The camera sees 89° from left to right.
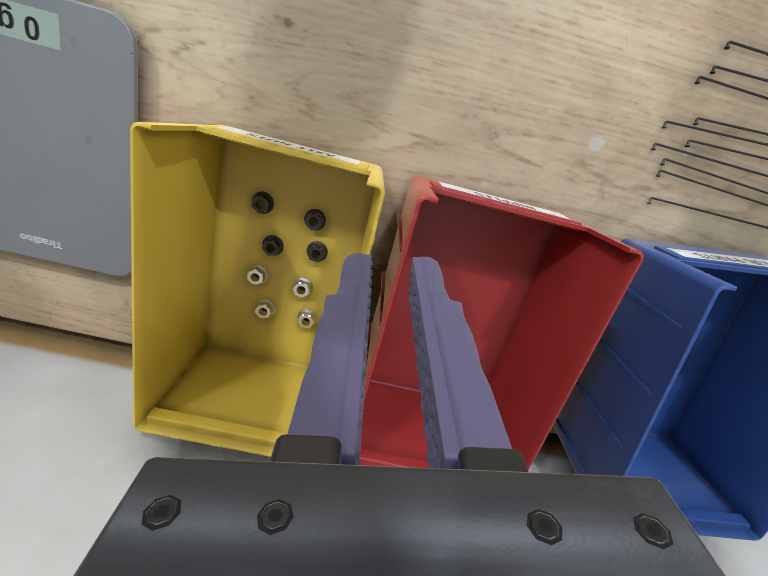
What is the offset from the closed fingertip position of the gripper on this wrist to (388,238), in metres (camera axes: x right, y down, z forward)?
(0.001, -0.041, 0.206)

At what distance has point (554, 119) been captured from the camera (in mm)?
331

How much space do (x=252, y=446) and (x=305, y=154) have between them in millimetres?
236

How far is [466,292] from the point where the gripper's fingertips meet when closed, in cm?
23.7

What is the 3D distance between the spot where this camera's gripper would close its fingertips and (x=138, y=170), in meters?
0.176

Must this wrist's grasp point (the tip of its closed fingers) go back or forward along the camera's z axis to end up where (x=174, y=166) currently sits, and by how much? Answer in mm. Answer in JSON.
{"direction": "forward", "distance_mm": 104}

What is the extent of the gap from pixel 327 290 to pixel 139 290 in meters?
0.167

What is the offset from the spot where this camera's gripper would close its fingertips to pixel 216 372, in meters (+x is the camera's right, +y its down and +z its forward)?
(-0.170, 0.090, 0.220)

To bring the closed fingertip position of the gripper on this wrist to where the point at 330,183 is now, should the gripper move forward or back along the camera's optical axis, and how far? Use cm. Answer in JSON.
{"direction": "forward", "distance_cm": 18.2}

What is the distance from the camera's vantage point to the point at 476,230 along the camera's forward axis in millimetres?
366

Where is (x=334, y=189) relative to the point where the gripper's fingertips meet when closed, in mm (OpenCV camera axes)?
(-48, -83, 184)

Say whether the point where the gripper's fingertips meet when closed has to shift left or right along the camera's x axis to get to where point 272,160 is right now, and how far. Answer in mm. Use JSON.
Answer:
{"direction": "left", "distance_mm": 101}

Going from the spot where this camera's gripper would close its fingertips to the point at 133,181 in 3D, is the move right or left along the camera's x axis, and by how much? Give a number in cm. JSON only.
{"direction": "left", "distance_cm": 15.3}

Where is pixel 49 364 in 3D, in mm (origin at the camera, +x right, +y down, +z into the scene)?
(-334, 76, 390)

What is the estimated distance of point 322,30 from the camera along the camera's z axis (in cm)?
30.8

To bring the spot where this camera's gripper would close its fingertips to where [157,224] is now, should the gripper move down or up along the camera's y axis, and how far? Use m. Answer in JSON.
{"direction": "up", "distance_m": 0.037}

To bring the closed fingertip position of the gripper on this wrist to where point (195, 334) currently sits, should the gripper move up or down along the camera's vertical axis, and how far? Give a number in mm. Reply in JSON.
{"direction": "down", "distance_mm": 52}

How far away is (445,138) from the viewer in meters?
0.338

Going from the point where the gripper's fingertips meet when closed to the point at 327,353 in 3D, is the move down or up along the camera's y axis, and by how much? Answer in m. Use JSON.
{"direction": "down", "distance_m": 0.023}

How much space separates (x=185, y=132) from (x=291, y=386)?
24.7 centimetres
